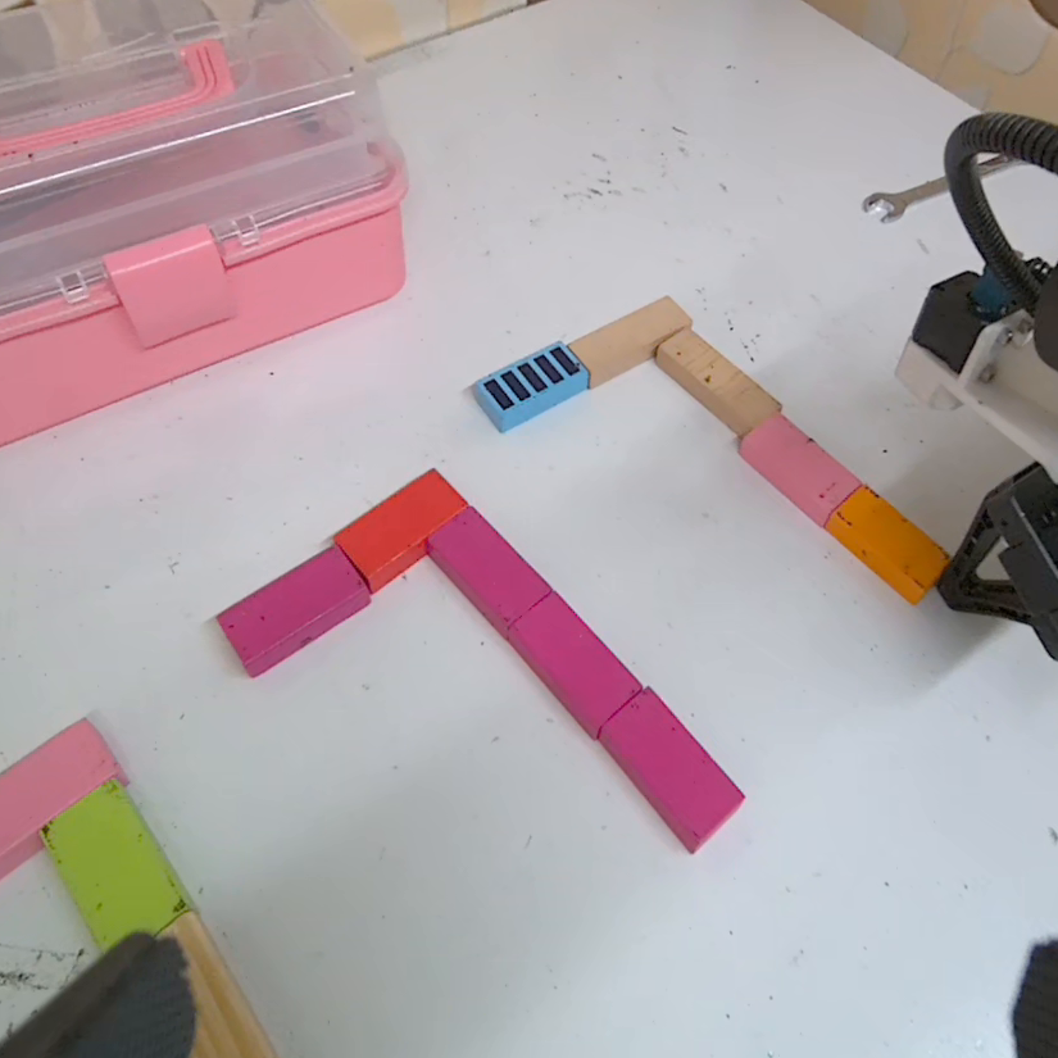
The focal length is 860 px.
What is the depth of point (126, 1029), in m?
0.083
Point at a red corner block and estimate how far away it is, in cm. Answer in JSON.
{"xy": [405, 525], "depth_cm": 40.6}
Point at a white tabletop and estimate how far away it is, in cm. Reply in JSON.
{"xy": [711, 128], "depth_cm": 63.5}
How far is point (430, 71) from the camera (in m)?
0.652
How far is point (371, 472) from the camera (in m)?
0.438
